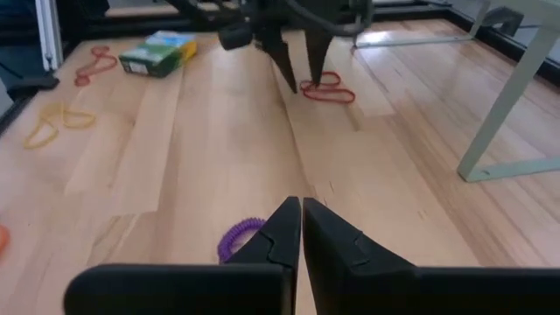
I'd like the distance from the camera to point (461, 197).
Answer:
approx. 25.8 centimetres
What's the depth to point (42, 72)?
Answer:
approx. 43.5 centimetres
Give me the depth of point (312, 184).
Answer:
approx. 27.0 centimetres
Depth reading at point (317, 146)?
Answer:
approx. 30.9 centimetres
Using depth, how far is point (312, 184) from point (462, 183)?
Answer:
approx. 14.4 centimetres
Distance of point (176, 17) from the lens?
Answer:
approx. 55.0 centimetres
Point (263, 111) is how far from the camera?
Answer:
approx. 35.6 centimetres
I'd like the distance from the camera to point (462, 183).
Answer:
approx. 27.0 centimetres
